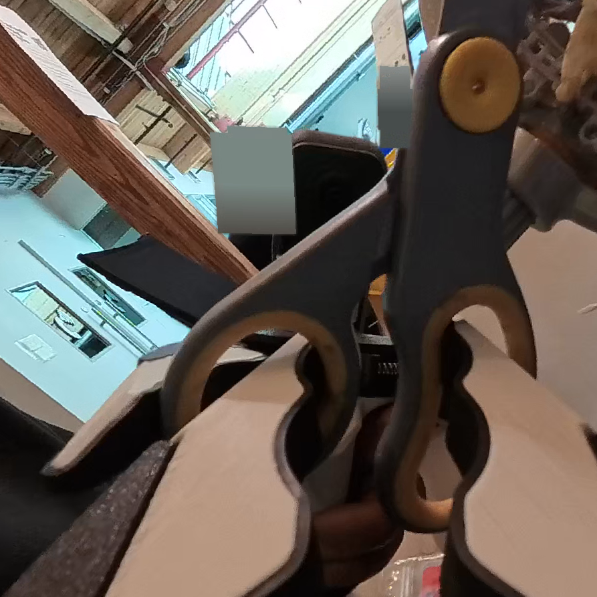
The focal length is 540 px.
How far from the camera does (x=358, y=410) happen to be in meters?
0.196

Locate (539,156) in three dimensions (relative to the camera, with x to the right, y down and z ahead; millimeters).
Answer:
(60, -35, 131)

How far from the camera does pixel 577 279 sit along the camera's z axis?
0.279m

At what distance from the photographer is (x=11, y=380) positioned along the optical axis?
416.3 cm

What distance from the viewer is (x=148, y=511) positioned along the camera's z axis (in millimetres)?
81

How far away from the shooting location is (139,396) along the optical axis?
0.137m

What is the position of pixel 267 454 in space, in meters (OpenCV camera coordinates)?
(-0.005, 0.026, 0.090)

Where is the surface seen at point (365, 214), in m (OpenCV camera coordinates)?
(0.015, -0.017, 0.116)

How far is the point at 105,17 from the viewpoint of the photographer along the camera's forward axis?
18.303 feet

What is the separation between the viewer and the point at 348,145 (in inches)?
8.90

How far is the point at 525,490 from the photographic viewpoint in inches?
2.96

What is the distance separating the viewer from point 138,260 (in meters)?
1.440
